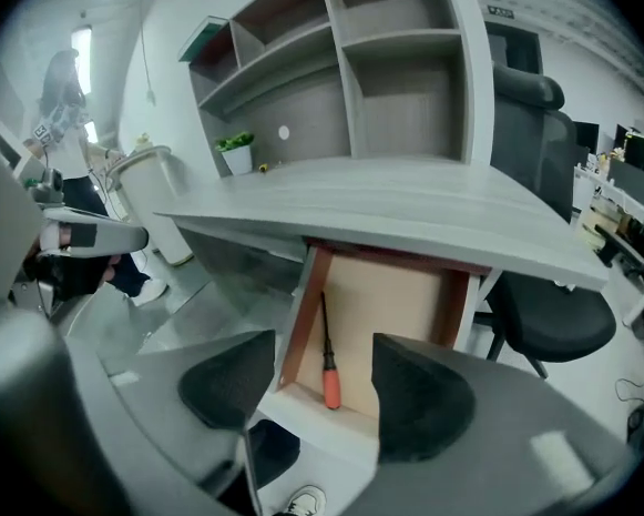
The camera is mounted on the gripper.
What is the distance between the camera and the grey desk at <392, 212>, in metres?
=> 0.119 m
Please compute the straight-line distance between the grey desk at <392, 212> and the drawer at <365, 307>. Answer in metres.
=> 0.145 m
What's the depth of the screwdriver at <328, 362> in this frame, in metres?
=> 0.212 m
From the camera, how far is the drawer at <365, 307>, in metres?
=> 0.221 m
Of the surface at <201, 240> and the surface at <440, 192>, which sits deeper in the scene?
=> the surface at <201, 240>
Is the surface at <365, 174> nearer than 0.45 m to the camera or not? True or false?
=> true
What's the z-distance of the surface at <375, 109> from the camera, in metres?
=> 0.343 m
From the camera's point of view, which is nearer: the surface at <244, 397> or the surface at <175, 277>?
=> the surface at <244, 397>
